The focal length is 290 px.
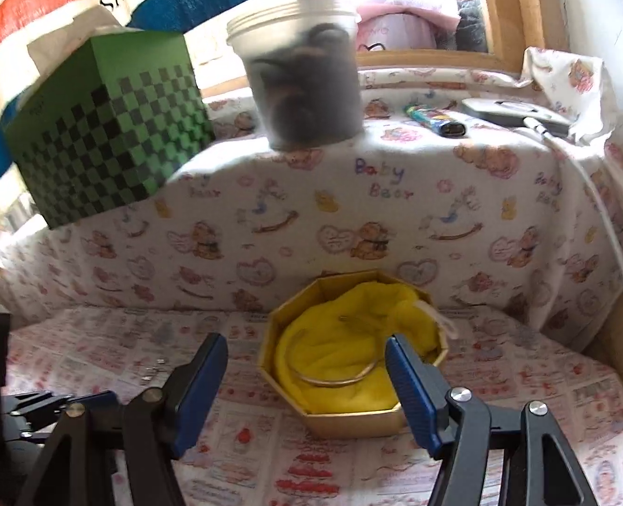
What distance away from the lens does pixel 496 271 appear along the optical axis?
0.653 ft

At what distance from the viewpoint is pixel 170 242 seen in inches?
8.97

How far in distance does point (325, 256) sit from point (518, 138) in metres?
0.169

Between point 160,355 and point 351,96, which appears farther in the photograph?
point 160,355

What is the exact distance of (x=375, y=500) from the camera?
0.114m

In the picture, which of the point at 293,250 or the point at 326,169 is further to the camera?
the point at 293,250

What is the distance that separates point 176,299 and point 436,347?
0.252 m

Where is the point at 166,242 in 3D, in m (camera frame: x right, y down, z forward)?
(-0.128, -0.010, 0.229)

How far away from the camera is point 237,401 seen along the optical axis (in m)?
0.189

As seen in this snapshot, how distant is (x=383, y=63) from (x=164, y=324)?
0.358m

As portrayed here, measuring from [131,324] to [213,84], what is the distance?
29.1 cm

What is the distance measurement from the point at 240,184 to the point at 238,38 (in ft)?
0.336

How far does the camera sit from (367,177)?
0.169m

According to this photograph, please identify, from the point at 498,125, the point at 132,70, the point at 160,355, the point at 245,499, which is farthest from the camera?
the point at 160,355

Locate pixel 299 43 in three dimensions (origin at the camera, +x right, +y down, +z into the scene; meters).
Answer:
(-0.007, -0.129, 0.142)

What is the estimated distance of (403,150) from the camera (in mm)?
160

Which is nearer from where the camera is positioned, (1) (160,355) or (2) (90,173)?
(2) (90,173)

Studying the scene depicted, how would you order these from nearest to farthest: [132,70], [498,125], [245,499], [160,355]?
[245,499]
[132,70]
[498,125]
[160,355]

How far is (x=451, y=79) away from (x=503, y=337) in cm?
23.8

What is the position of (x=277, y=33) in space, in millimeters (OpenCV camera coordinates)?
(-20, -133, 135)

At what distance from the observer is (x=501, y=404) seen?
0.148 m

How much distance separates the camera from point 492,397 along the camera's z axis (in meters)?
0.153

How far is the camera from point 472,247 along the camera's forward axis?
7.37 inches
